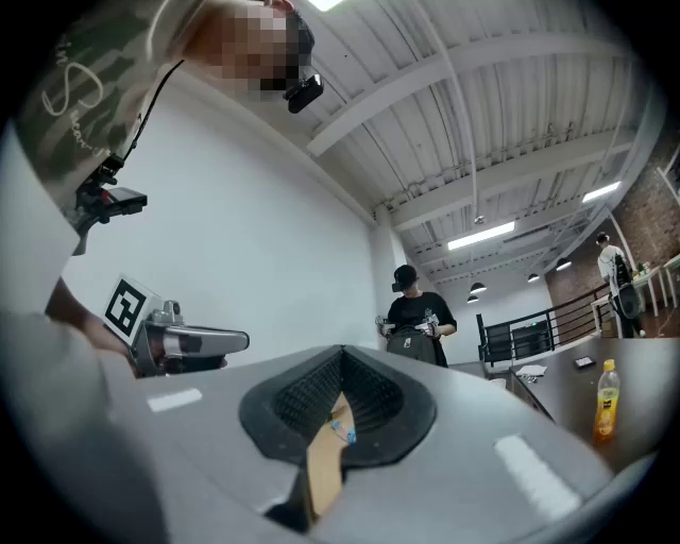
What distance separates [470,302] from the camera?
189.00 inches

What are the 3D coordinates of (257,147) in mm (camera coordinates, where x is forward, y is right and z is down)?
(979, -655, -947)

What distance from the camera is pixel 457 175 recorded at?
5.830 feet

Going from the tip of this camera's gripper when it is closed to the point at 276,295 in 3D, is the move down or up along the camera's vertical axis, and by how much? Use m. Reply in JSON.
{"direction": "down", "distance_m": 0.095}

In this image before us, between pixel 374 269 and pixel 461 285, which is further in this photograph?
pixel 461 285

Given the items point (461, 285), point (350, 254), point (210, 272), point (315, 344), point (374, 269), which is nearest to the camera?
point (210, 272)

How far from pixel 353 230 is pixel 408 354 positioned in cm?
138.1

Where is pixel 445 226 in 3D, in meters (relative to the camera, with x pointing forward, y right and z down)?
(2.872, 2.091, -0.863)

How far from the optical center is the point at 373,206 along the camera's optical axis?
239.6 cm

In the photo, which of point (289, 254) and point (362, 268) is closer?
point (289, 254)

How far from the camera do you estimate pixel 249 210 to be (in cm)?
83.5

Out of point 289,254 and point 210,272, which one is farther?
point 289,254

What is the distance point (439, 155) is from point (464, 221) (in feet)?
5.727

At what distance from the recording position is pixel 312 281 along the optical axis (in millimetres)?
1101

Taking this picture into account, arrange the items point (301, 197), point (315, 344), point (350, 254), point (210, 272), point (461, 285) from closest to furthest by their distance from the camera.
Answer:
point (210, 272) → point (315, 344) → point (301, 197) → point (350, 254) → point (461, 285)

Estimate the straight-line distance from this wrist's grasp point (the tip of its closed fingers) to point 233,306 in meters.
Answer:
0.740

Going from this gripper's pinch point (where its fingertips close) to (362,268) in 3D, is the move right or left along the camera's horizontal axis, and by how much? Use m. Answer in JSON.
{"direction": "right", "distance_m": 0.230}

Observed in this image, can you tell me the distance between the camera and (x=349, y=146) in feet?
4.990

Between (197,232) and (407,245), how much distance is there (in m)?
3.710

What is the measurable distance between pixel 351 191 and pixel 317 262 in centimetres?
126.4

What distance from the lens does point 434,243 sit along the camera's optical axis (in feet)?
11.377

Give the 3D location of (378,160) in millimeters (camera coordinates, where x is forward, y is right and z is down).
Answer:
(1692, 437, -1305)

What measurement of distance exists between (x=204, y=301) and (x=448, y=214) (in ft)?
11.155

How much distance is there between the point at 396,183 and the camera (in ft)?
6.563

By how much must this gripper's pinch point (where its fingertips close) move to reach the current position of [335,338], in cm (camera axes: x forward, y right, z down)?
(99.7, -4.5, 44.5)

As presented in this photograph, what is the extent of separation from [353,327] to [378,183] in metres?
1.855

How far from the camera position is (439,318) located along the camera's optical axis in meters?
1.084
